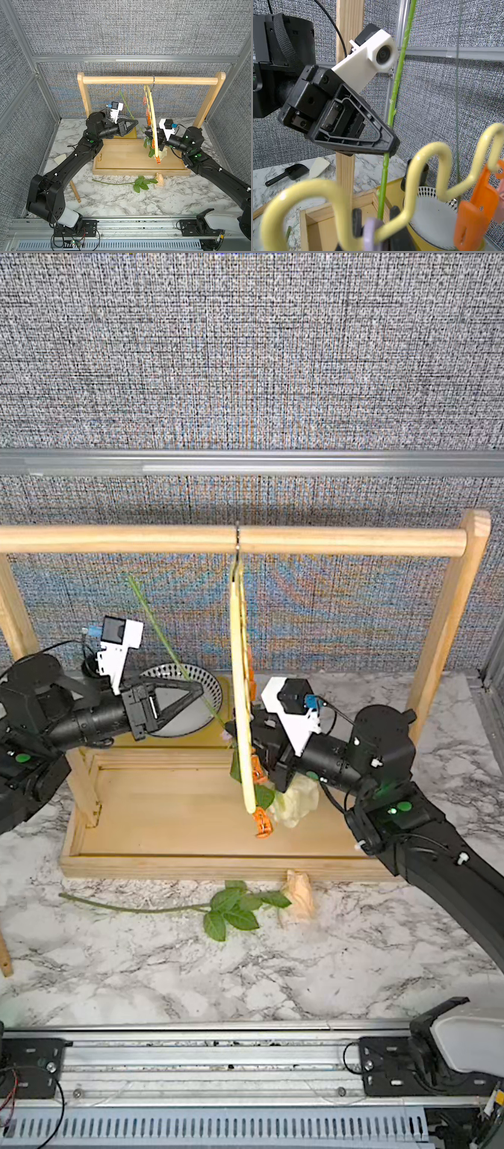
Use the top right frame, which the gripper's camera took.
<question>The lilac clip seen at <371, 237> sideways from the fingers: how far? Report lengths in m. Return JSON. Positive means left.</question>
<answer>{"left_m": 0.002}</answer>
<question>Range to the lilac clip seen at <371, 237>? Report lengths in m. Return JSON.</question>
<answer>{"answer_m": 0.070}</answer>
